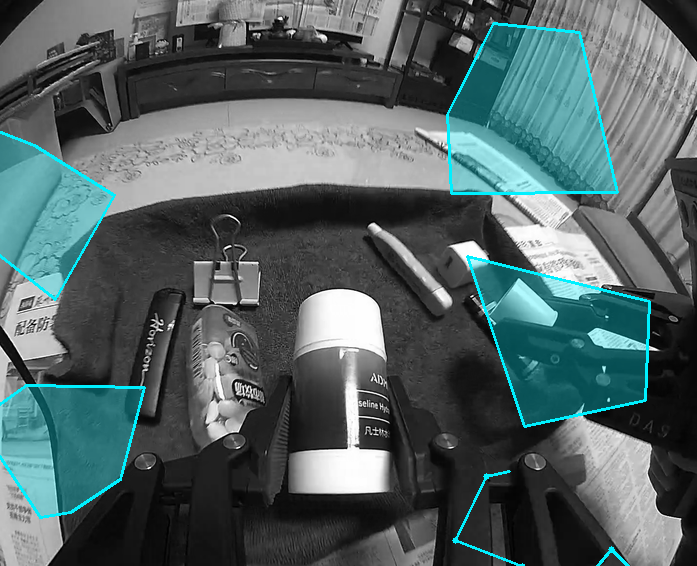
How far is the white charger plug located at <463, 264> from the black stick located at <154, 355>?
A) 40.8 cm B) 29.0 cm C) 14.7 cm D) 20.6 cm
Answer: D
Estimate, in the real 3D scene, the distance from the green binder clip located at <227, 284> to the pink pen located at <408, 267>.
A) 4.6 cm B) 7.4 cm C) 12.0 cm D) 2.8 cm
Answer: C
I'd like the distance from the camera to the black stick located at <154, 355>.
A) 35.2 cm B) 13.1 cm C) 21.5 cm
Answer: B
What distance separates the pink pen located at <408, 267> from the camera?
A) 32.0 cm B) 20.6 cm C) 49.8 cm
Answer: B
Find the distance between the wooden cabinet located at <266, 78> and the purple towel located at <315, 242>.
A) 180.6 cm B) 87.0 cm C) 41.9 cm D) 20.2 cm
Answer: A
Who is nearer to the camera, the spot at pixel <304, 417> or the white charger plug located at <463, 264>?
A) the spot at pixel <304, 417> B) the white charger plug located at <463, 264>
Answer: A
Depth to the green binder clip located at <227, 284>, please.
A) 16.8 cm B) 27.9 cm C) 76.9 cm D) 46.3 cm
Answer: A
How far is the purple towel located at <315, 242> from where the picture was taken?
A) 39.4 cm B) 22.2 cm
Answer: B
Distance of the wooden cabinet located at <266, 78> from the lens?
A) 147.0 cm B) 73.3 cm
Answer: A
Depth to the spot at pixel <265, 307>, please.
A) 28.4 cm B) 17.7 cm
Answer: B
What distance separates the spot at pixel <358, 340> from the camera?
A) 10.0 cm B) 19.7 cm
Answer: A
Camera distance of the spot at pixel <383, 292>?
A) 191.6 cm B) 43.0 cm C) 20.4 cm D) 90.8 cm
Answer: C
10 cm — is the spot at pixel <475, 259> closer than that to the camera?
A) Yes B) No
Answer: B
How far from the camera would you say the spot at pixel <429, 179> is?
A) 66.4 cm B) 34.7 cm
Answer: B
